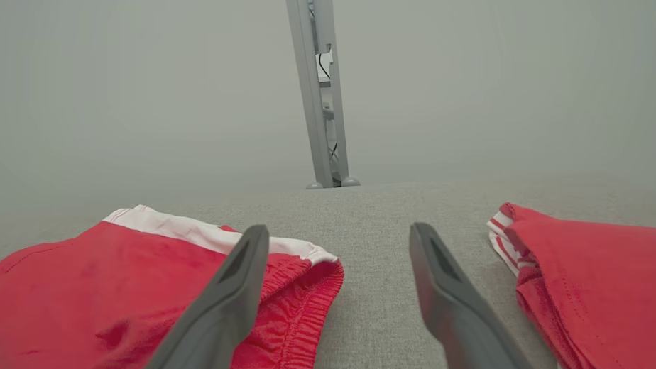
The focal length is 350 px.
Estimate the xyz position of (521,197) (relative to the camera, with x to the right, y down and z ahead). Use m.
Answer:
(0.203, 0.014, 0.362)

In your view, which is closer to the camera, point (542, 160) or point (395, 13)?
point (395, 13)

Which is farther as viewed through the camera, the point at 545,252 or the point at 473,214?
the point at 473,214

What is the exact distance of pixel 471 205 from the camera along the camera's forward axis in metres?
0.355

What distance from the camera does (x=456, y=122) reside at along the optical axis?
2.234 feet

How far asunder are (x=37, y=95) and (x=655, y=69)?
1.153 meters

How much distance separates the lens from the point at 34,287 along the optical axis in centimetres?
26.2

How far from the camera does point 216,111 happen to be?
0.688 meters

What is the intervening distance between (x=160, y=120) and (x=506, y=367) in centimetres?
75.1

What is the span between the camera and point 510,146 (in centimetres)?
69.5

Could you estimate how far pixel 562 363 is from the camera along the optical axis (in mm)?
170

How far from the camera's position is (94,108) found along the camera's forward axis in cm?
69.0

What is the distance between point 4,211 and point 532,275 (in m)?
1.044

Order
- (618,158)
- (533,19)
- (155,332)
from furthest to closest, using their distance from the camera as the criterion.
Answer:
(618,158) > (533,19) > (155,332)

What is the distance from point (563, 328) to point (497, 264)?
0.093 metres

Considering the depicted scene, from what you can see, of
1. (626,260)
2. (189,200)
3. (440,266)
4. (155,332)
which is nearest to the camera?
(440,266)

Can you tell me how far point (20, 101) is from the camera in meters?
0.686

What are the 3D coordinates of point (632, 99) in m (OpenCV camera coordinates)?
(0.570, -0.160, 0.638)

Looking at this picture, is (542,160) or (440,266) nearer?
(440,266)

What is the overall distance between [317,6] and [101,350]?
0.584 meters

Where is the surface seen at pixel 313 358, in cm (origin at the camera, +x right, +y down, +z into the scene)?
(-0.7, 8.8, 17.3)

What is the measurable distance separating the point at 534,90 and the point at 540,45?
0.078 metres

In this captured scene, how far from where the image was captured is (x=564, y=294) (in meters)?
0.179
